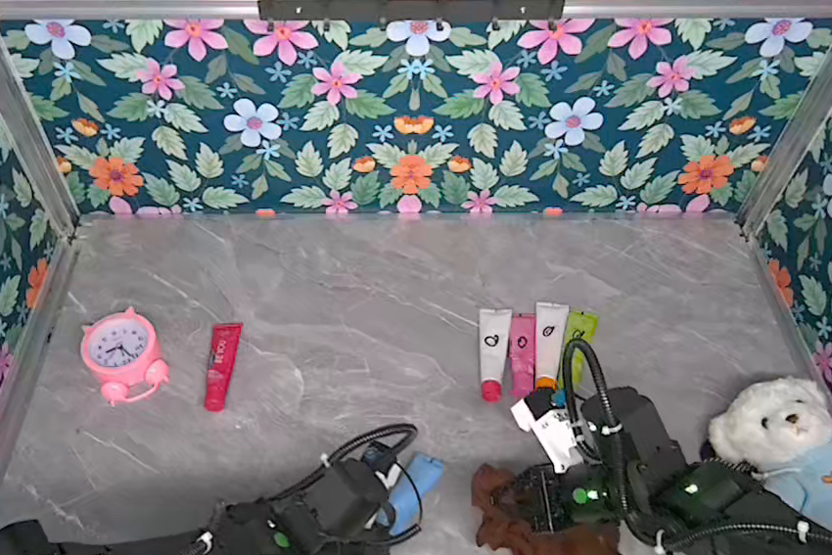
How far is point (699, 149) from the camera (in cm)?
115.5
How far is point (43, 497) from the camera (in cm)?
92.1
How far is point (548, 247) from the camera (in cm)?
119.4
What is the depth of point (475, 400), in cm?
98.4
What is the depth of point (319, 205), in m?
1.238
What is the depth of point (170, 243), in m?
1.194
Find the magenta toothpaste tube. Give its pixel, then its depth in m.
(226, 340), 1.055 m
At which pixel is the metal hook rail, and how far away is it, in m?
(324, 8), 0.932 m
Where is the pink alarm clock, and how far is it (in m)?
(121, 349), 1.026 m
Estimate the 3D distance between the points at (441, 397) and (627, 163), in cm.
50.7
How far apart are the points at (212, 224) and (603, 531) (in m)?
0.797
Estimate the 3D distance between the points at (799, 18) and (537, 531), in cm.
79.4
